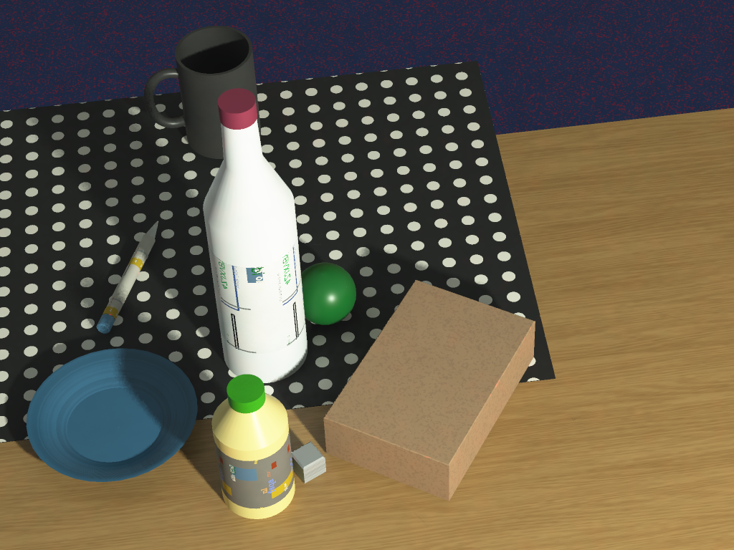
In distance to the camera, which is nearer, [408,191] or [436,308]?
[436,308]

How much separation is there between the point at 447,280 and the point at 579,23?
133.3cm

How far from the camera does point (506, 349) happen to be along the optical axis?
1609 mm

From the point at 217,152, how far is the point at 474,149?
0.256 meters

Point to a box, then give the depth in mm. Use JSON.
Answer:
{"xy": [430, 389], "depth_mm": 1582}

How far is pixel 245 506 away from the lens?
1548 millimetres

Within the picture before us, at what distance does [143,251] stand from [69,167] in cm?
15.6

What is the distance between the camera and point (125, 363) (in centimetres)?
166.1

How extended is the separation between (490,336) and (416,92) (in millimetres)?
386

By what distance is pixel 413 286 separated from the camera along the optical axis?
1663mm

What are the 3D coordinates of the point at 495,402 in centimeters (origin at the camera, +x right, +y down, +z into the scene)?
(11.0, 10.9, 159.7)

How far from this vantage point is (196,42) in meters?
1.834

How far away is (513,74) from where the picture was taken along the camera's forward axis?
2.900 meters

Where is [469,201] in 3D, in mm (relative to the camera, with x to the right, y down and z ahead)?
(100, -71, 1805)

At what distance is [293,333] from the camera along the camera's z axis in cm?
163.0

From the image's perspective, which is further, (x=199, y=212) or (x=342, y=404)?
(x=199, y=212)

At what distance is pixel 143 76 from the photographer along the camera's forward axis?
2.927 m

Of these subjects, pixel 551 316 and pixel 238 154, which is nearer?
pixel 238 154

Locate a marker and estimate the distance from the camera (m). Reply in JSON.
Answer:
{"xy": [127, 281], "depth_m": 1.733}
